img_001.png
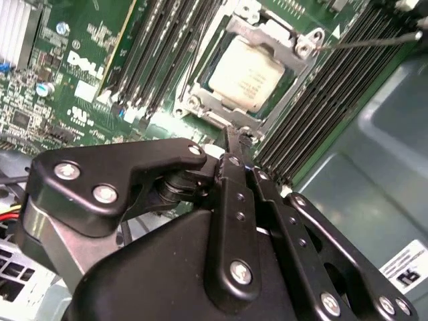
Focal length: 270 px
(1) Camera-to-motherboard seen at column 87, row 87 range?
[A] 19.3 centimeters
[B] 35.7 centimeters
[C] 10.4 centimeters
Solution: A
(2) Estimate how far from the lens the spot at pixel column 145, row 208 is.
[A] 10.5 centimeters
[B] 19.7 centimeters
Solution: A
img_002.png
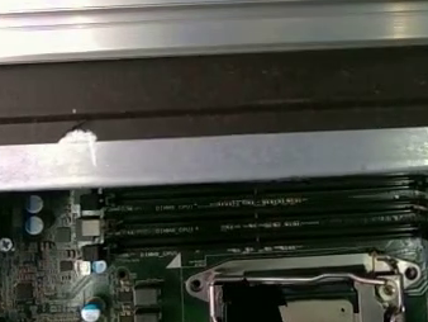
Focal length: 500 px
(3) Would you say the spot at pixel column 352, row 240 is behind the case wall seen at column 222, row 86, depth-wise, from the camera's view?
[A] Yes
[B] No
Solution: A
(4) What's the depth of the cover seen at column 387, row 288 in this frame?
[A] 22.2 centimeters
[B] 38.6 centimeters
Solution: A
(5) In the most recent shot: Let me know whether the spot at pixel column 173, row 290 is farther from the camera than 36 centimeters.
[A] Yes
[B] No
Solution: B
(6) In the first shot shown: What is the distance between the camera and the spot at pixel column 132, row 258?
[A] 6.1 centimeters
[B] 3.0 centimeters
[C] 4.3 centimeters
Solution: A
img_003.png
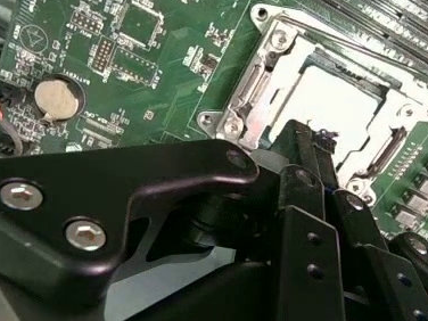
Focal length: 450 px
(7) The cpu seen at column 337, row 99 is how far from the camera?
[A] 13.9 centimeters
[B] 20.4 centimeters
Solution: B
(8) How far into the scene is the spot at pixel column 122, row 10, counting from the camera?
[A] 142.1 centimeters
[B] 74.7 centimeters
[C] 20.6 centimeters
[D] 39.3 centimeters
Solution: C
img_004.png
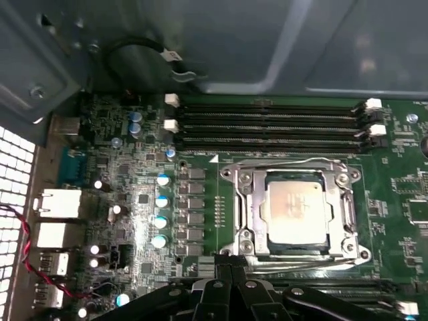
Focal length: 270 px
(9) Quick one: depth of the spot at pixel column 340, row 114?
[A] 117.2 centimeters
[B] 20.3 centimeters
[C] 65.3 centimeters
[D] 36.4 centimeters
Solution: B
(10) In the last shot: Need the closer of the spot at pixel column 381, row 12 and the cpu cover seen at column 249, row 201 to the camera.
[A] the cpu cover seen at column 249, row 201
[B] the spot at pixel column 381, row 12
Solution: B
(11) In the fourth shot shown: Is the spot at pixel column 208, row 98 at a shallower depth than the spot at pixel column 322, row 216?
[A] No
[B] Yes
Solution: A
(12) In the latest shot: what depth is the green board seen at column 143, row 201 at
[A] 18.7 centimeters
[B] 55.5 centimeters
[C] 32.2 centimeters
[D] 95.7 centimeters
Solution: A
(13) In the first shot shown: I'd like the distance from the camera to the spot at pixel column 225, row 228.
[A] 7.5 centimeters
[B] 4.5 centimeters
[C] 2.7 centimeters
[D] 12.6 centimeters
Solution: A
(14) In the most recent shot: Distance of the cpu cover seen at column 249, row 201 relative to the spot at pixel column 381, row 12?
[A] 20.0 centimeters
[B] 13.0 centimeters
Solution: B
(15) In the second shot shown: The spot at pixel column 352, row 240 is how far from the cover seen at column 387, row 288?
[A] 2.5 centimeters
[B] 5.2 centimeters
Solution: A
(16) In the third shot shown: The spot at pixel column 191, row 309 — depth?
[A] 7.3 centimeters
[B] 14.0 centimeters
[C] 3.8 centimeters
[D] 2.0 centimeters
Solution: A
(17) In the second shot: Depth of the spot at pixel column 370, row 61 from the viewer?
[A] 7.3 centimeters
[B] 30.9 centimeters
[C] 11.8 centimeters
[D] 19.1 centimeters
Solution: A
